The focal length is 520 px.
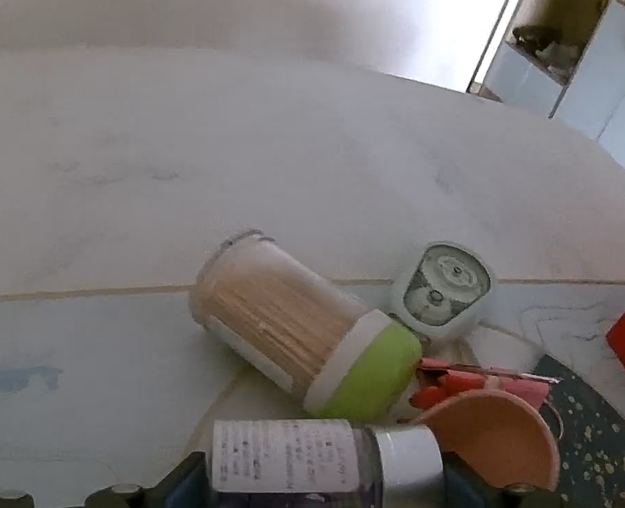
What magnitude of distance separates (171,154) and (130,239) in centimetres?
8.2

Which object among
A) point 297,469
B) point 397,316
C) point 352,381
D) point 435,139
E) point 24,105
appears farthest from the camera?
point 435,139

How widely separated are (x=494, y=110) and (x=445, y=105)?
0.079 metres

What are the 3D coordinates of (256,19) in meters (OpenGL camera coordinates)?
(-0.121, 0.505, -0.989)

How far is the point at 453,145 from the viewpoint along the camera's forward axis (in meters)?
0.401

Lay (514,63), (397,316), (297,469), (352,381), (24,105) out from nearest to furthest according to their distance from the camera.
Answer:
(297,469) < (352,381) < (397,316) < (24,105) < (514,63)

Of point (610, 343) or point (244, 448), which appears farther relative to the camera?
point (610, 343)

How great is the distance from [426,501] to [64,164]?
0.819 feet

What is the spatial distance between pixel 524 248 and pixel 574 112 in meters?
2.232

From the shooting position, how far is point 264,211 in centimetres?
26.8

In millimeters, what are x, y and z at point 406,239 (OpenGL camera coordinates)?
(53, 9, -282)

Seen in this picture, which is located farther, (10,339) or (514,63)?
(514,63)

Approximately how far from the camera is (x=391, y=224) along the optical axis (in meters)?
0.290

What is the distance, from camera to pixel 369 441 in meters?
0.122

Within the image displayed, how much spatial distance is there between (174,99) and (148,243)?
0.164 m

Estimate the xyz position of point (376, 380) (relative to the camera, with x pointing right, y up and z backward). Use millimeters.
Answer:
(19, -38, -147)

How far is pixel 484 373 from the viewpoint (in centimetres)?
18.0

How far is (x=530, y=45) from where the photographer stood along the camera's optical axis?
7.957 feet

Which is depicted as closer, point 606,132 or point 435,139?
point 435,139

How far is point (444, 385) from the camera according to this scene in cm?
16.8

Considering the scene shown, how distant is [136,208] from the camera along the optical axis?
24.4cm

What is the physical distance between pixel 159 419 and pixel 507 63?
287.7 centimetres

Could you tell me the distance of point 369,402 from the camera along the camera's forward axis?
0.480ft
